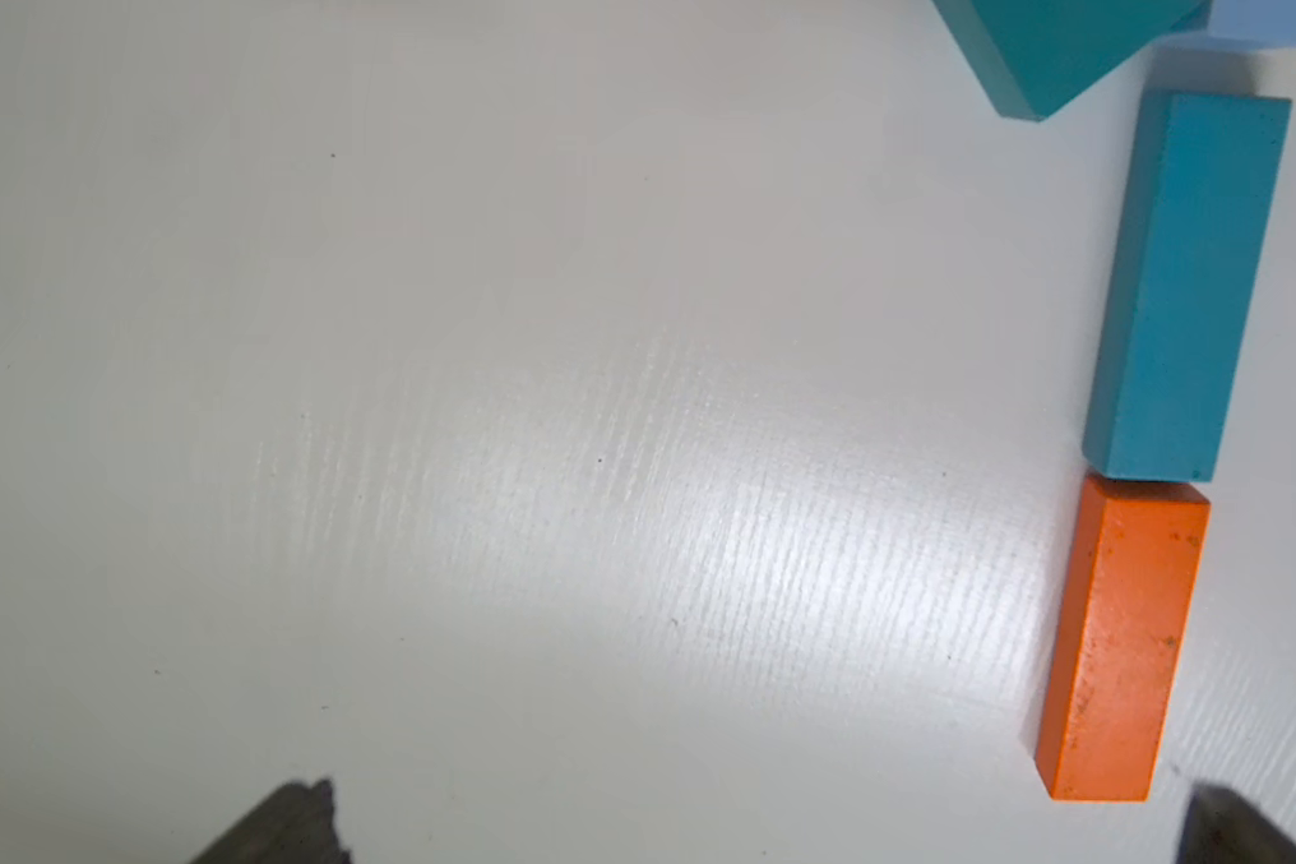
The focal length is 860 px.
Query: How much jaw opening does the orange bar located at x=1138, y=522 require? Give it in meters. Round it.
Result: roughly 0.03m
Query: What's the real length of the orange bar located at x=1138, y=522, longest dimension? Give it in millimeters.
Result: Best guess, 91mm.
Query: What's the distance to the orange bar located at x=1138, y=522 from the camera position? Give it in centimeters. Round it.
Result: Somewhere near 22cm.
